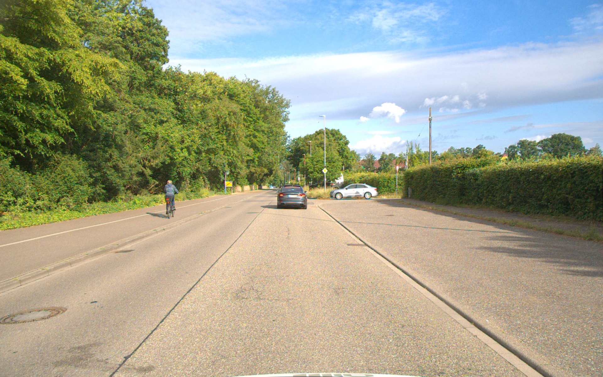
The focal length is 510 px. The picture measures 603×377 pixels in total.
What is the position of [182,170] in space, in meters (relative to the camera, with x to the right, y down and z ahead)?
(-9.75, -1.11, 39.79)

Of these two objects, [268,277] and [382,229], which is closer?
[268,277]

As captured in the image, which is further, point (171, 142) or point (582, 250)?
point (171, 142)

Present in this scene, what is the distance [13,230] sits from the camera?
1622 cm

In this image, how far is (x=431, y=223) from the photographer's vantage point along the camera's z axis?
19.1 metres

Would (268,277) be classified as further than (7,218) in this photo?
No

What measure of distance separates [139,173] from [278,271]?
26522mm

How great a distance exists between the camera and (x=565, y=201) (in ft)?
55.6

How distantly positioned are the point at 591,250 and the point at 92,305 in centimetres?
983

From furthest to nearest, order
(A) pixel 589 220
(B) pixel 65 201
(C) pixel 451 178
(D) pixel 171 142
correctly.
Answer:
1. (D) pixel 171 142
2. (C) pixel 451 178
3. (B) pixel 65 201
4. (A) pixel 589 220

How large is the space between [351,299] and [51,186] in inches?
692

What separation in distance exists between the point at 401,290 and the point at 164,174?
1333 inches

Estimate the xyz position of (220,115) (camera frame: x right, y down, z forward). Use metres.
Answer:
(-12.30, -9.52, 72.18)

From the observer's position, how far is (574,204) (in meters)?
16.4

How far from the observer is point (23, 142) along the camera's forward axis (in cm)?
2256

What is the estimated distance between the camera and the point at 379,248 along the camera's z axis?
13006 mm

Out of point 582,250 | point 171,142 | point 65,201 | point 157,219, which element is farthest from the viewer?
point 171,142

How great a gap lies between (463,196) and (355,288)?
19.9m

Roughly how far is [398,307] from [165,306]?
3054 millimetres

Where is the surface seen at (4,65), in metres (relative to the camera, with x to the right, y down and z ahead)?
(-9.07, -3.44, 15.24)

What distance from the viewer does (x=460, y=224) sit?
18.2 metres

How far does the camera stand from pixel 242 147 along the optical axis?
7674 cm

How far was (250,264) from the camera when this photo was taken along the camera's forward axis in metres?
10.1
